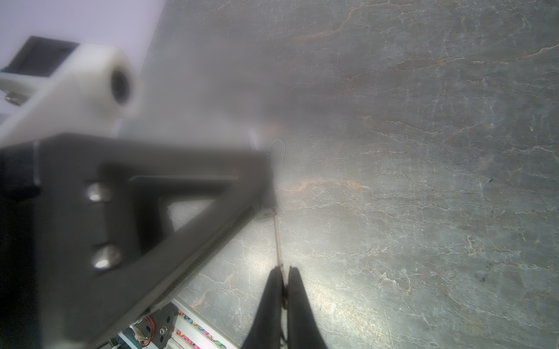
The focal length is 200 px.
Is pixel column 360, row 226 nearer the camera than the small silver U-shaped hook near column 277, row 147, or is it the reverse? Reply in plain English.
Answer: For pixel column 360, row 226 versus the small silver U-shaped hook near column 277, row 147, closer to the camera is pixel column 360, row 226.
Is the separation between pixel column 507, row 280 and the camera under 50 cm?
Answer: yep
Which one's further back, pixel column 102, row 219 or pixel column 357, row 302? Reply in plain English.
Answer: Between pixel column 102, row 219 and pixel column 357, row 302, the object deeper in the scene is pixel column 357, row 302.
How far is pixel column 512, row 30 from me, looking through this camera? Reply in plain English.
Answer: Seen from the camera, pixel column 512, row 30 lies at a depth of 26.3 cm.
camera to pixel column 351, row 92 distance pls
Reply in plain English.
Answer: The z-distance from the camera to pixel column 351, row 92 is 32.2 cm.
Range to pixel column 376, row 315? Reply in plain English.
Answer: Pixel column 376, row 315 appears at a camera distance of 26.7 cm.
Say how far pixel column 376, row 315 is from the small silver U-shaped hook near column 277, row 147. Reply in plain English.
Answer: Between pixel column 376, row 315 and the small silver U-shaped hook near column 277, row 147, the distance is 27.5 cm.
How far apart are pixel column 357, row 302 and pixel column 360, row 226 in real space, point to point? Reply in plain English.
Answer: The direct distance between pixel column 357, row 302 and pixel column 360, row 226 works out to 9.8 cm.
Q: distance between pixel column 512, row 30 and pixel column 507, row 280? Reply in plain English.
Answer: The 3D distance between pixel column 512, row 30 and pixel column 507, row 280 comes to 30.3 cm.
